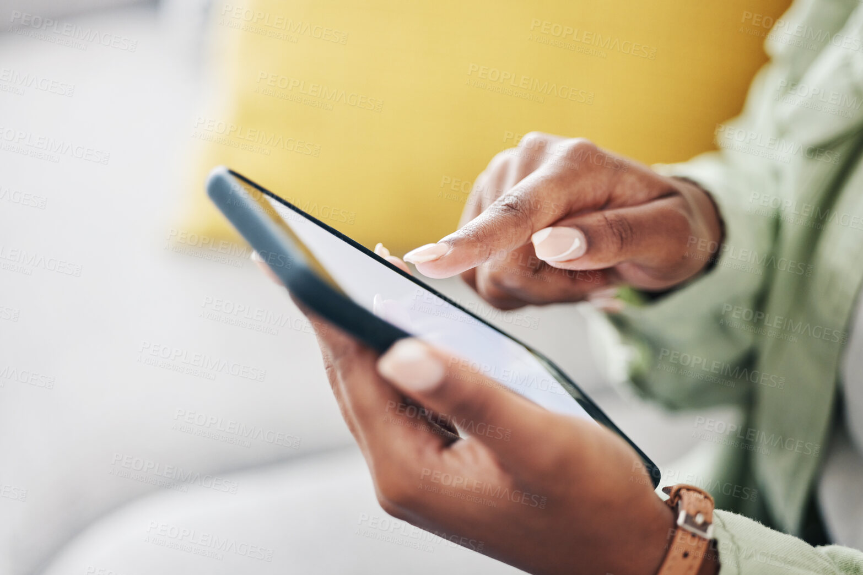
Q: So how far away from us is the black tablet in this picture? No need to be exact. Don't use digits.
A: Twenty-six centimetres.
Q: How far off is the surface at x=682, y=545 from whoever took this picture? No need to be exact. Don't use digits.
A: Twenty-three centimetres.
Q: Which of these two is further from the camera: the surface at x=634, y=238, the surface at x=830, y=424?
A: The surface at x=830, y=424.
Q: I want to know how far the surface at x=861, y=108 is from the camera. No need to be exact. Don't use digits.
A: Thirty-six centimetres.
